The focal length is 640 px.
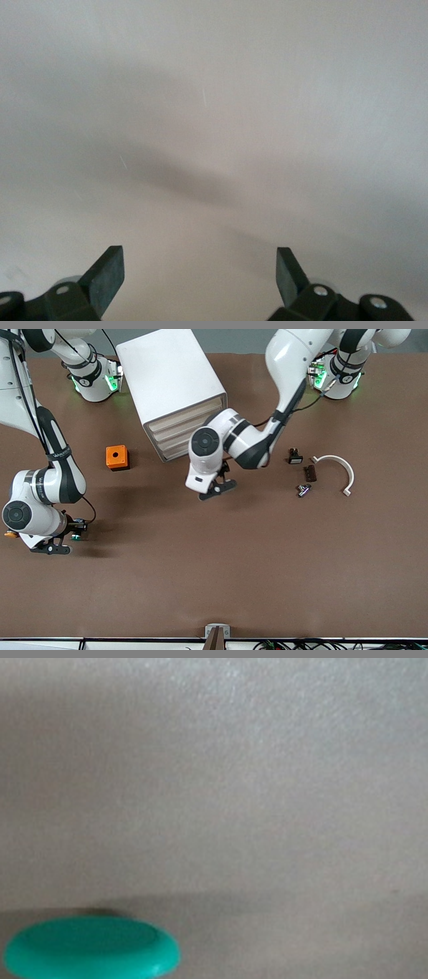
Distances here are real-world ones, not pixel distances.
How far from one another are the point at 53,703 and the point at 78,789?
2.1cm

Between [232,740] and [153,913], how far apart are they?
0.05 m

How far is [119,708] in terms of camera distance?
0.15 metres

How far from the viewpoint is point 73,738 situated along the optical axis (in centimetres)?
15.1

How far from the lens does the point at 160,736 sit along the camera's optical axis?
155mm

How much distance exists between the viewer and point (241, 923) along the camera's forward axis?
0.17 m

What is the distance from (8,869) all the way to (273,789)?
69 millimetres

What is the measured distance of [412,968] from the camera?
18.0 cm

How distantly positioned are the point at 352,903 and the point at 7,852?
90 mm

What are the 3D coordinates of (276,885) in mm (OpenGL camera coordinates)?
(16, -17, -168)

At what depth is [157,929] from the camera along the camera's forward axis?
0.470ft

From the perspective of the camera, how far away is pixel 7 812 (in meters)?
0.15

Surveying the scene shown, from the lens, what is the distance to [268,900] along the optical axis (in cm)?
16.8

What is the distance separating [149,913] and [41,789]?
41 mm

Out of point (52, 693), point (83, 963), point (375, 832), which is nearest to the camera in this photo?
point (83, 963)

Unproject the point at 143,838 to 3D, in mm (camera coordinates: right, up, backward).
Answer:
(-18, -5, -159)

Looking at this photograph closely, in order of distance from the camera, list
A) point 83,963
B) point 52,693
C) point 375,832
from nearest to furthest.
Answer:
point 83,963 → point 52,693 → point 375,832

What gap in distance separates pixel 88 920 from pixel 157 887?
0.070ft

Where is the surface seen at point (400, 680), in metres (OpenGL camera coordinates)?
(0.045, 0.033, -0.164)

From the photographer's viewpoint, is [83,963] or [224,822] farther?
[224,822]

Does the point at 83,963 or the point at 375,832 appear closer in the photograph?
the point at 83,963

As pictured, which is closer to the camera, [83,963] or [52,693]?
[83,963]

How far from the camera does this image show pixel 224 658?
155 mm
